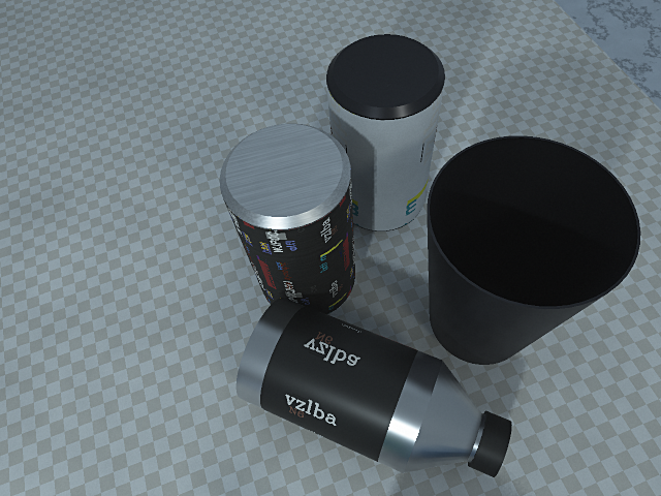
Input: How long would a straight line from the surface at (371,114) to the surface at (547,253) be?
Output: ~13.1 centimeters
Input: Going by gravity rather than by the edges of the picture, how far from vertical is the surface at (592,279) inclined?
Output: ~6 degrees
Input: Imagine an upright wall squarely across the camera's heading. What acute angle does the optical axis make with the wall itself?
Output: ~30 degrees
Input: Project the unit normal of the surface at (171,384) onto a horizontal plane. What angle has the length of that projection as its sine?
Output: ~0 degrees
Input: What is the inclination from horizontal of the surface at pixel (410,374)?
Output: ~18 degrees
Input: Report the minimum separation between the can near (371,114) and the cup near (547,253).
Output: ~3.7 centimeters
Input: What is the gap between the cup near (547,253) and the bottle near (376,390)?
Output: ~1.5 centimeters
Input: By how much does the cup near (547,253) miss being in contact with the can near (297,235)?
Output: ~3.9 centimeters
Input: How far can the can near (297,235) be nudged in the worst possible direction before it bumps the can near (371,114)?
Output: ~1.9 centimeters
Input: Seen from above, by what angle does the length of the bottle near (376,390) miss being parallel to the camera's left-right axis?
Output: ~24 degrees
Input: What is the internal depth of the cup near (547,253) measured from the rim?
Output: ~12.2 centimeters
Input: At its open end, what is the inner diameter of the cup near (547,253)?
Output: ~8.9 centimeters
